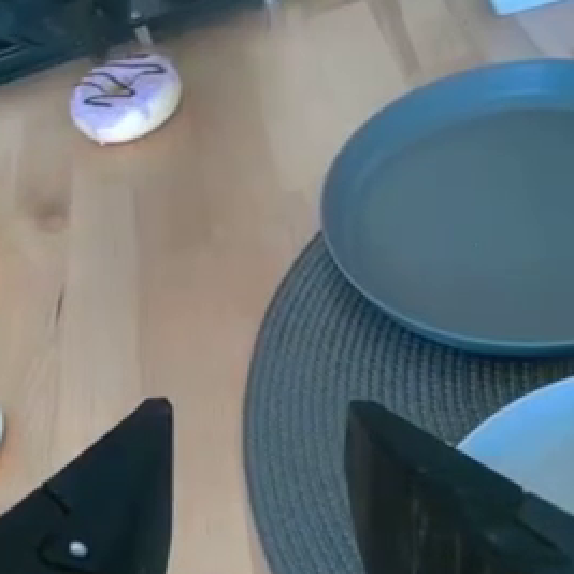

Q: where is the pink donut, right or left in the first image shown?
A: left
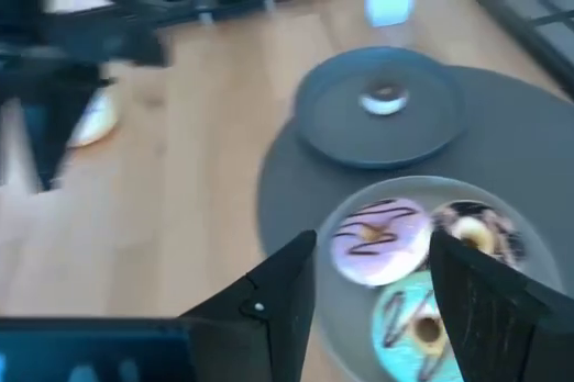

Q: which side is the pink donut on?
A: right
